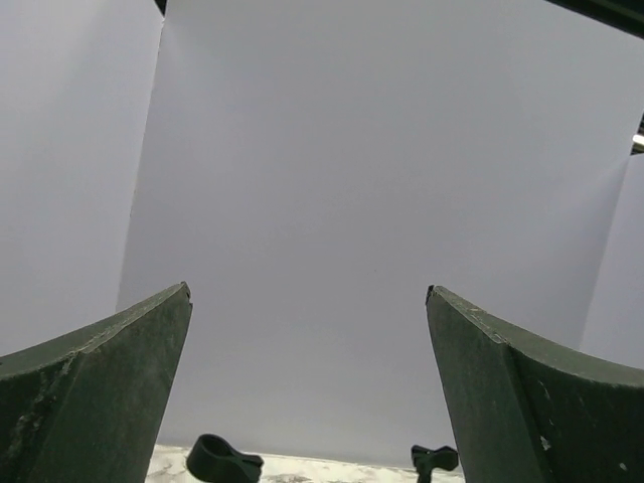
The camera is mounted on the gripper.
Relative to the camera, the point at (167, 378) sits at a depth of 5.1 inches.
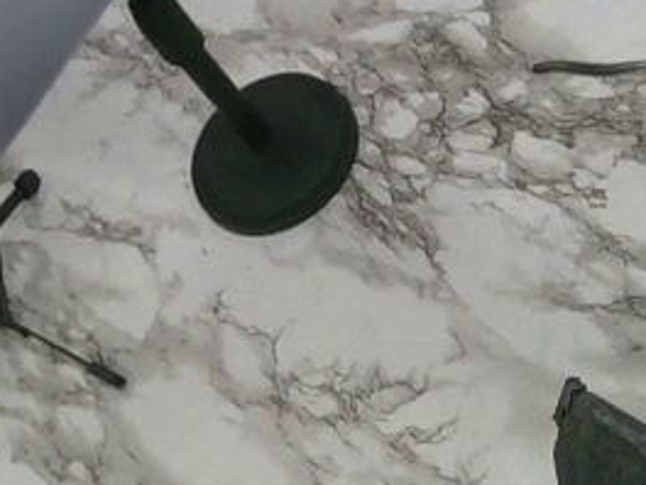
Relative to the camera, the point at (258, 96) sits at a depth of 24.0 inches.
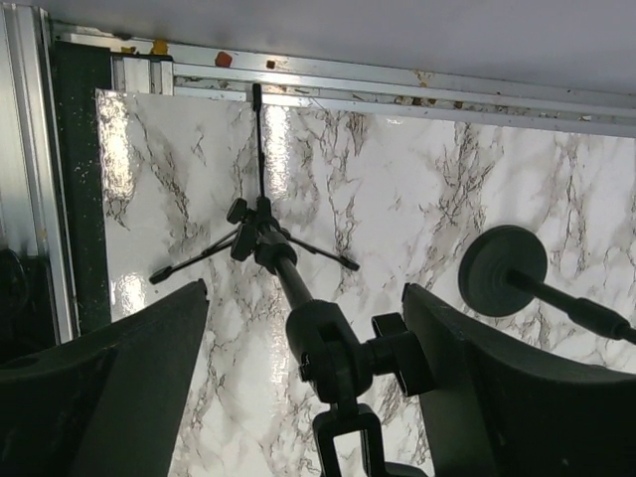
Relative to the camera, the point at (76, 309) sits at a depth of 14.1 inches.
